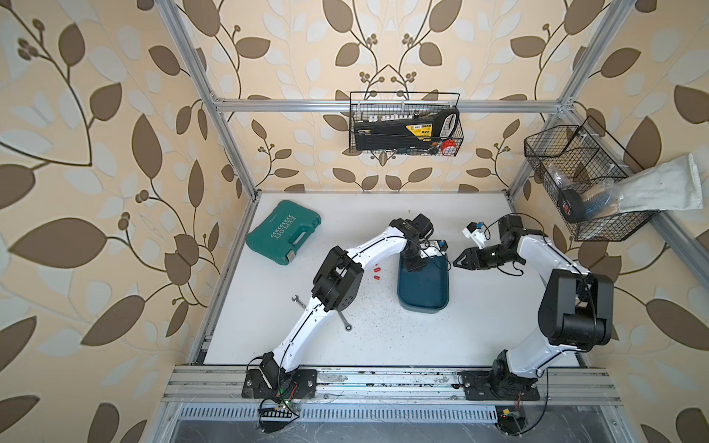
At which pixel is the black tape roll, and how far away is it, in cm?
(571, 205), 67.9 cm
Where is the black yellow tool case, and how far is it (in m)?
(387, 135), 0.848 m
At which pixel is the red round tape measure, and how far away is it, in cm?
(449, 147), 88.1 cm
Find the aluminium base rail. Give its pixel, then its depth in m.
(335, 388), 0.756 m
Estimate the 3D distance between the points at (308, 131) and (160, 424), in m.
0.975
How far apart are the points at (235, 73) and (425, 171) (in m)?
0.789
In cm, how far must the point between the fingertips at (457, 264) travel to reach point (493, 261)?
13.3
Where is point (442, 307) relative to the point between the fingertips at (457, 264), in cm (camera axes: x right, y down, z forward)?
-6.6, 12.4, -6.1
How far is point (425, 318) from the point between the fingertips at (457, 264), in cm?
20.4
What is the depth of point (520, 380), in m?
0.646
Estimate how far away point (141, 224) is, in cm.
66.8
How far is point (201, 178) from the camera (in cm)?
91.8
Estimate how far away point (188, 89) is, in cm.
86.4
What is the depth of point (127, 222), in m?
0.629
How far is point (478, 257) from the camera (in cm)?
80.3
